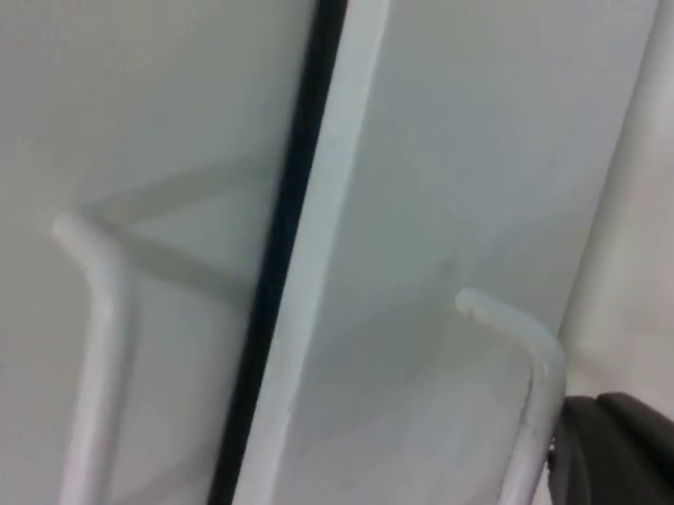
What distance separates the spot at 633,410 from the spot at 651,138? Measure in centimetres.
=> 9.0
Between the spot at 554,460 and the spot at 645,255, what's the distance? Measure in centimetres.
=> 7.6
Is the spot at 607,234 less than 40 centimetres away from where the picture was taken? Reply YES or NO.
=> YES
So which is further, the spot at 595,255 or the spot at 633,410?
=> spot at 595,255
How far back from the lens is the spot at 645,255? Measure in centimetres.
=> 16.9
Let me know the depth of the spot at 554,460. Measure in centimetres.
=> 11.7
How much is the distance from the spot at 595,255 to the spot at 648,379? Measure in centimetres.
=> 3.6
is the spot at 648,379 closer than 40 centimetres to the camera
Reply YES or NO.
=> YES
